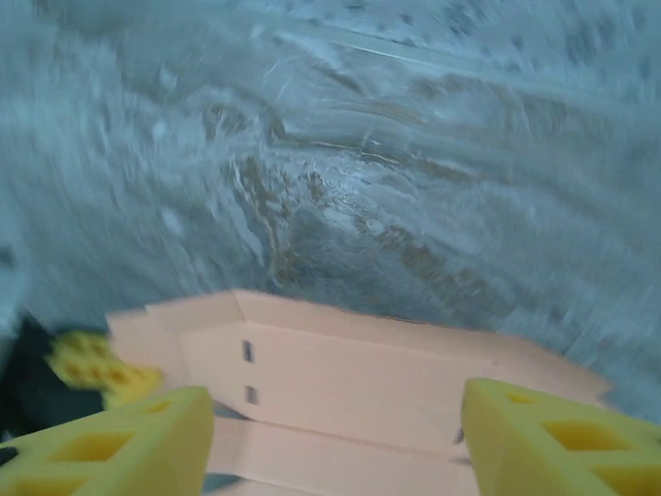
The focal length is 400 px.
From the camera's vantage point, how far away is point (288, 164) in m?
0.386

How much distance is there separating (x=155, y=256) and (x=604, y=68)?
1.507ft

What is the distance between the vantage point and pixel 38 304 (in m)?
0.354

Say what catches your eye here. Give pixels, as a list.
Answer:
- box (392, 373)

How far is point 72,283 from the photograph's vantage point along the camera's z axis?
1.176 ft

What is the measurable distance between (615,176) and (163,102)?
1.465ft

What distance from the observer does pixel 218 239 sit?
1.189 feet

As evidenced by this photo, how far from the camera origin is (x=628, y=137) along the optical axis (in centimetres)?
36.6

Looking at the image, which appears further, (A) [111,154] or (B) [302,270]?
(A) [111,154]

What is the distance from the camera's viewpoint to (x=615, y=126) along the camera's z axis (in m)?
0.371

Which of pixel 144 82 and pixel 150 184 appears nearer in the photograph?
pixel 150 184

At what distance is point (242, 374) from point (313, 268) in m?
0.112

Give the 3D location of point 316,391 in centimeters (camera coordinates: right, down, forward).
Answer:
(-1.0, 9.4, 26.5)

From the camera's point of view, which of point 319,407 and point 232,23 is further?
point 232,23

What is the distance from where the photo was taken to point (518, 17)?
374 mm

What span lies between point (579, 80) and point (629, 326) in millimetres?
246

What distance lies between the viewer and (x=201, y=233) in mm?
366

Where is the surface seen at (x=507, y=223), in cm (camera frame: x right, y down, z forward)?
(15.0, -2.1, 34.4)
